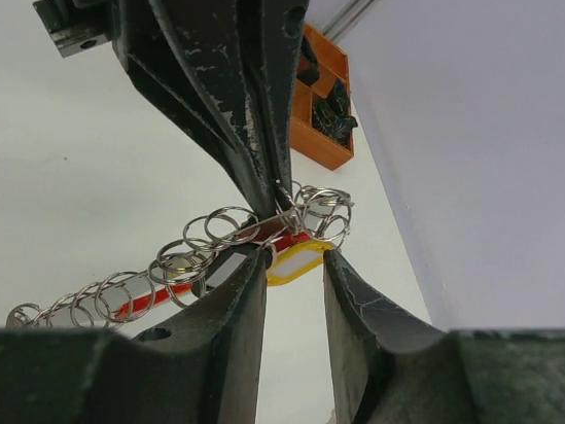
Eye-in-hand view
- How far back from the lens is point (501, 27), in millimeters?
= 606
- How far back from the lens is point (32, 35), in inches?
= 16.5
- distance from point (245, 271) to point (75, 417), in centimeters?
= 8.8
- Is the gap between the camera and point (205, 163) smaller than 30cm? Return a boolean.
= False
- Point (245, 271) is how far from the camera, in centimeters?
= 11.8
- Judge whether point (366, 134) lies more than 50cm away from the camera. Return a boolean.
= True
